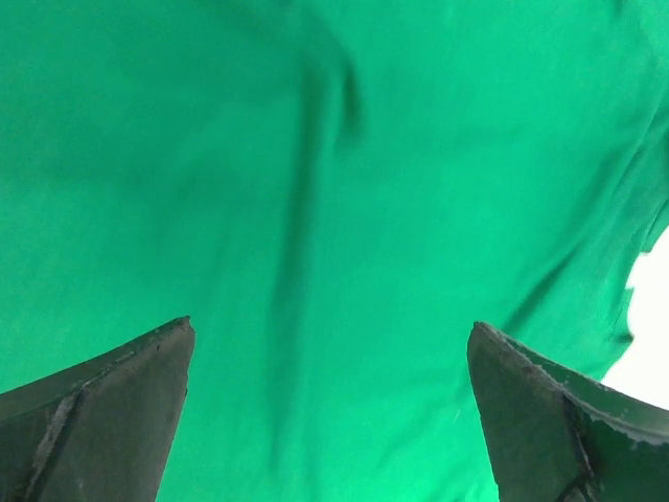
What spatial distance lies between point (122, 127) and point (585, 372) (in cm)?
48.9

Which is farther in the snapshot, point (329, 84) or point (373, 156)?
point (373, 156)

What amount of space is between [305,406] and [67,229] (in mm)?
176

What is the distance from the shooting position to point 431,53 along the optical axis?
22.7 centimetres

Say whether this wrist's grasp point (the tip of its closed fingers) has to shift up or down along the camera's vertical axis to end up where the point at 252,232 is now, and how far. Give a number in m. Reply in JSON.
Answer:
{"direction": "up", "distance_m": 0.035}

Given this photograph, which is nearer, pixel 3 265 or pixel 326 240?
pixel 3 265

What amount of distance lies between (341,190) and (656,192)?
1.036 ft

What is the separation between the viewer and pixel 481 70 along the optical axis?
0.805 feet

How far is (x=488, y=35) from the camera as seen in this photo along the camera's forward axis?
238 mm

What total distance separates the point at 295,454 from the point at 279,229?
0.550 feet

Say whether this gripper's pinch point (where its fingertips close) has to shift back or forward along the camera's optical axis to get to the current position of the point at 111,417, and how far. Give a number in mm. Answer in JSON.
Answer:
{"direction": "back", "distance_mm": 50}

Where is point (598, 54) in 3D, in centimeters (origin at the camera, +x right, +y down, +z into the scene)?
(17.1, -12.7, 28.1)

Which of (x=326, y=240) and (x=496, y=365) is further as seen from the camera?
(x=326, y=240)

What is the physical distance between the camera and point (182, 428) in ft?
0.831

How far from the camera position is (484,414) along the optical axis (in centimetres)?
12.9

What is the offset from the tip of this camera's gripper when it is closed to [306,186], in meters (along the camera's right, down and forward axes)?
(-0.013, -0.058, 0.078)

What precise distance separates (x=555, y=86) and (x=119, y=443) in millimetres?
295

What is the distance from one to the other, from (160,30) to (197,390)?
0.177 meters

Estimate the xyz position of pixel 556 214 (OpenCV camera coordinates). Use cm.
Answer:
(16.8, -2.7, 33.0)

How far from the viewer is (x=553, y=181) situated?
31.2cm

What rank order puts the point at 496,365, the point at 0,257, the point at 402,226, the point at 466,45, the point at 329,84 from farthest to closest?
the point at 402,226
the point at 466,45
the point at 329,84
the point at 0,257
the point at 496,365

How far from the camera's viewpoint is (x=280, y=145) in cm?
21.1

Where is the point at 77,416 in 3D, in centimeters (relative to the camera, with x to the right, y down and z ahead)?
(-4.9, 3.1, 8.6)

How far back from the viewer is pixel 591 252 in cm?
37.3

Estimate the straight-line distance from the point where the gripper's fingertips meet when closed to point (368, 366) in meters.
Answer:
0.165

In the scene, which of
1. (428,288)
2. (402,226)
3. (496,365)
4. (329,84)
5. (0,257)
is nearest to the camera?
(496,365)

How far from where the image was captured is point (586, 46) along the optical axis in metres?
0.274
